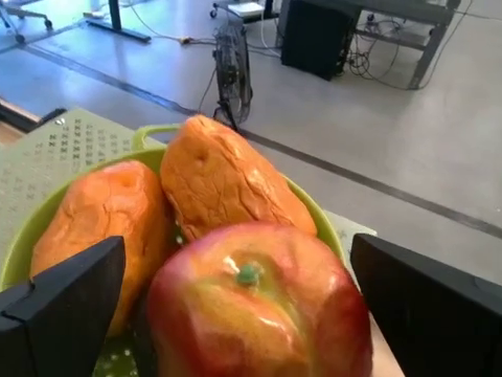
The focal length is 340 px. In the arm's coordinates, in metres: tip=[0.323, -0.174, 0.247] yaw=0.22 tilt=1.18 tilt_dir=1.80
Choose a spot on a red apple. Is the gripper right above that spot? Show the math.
Red apple: pixel (258, 304)
Where the gripper would land: (246, 246)
Gap right in the image ≈ 0.001 m
Gap up in the image ≈ -0.026 m
Image right, in the arm's axes = (cos(yaw), sin(yaw)) = (cos(0.22), sin(0.22)) = (0.976, 0.218)
Image up, in the arm's axes = (-sin(yaw), cos(yaw)) = (-0.218, 0.976)
Move = gap right · image right + gap up · image up = 0.001 · (0.976, 0.218) + (-0.026) · (-0.218, 0.976) = (0.007, -0.025) m
Goal = tip + move = (0.323, -0.174) + (0.007, -0.025) = (0.330, -0.199) m
Length of the move = √(0.007² + (-0.025)²) = 0.026 m
Lined up (within 0.02 m)? 0.026 ≥ 0.02, so no
